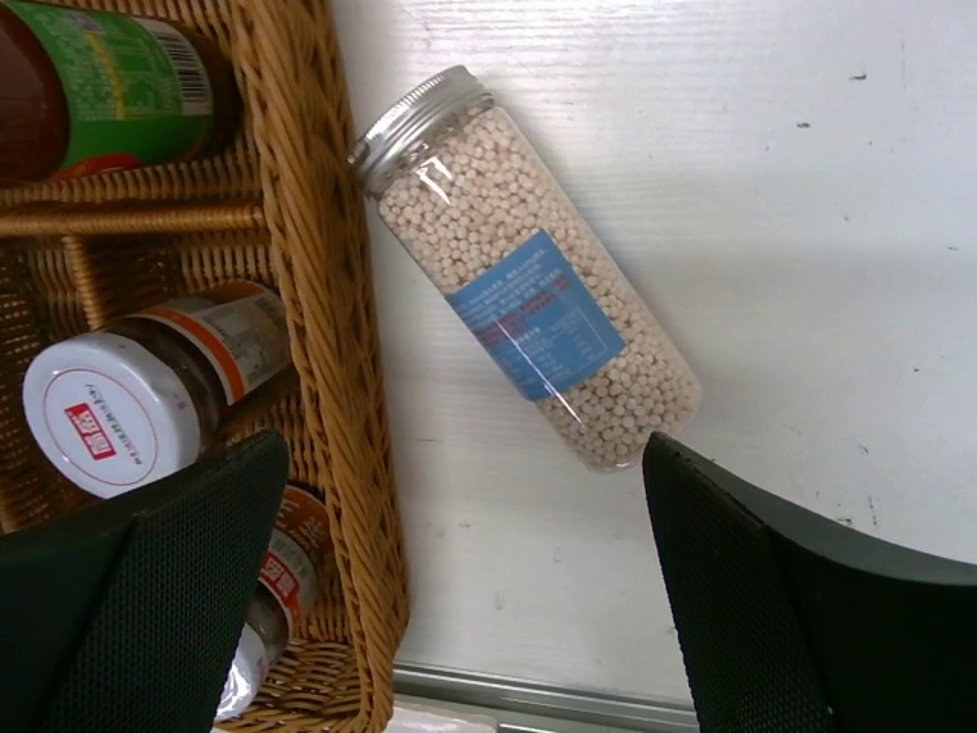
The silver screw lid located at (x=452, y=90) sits 117 mm from the gripper's fingertips.
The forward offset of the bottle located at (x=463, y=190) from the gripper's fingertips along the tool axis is 95 mm.
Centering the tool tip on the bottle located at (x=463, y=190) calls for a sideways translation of 3 mm to the left.
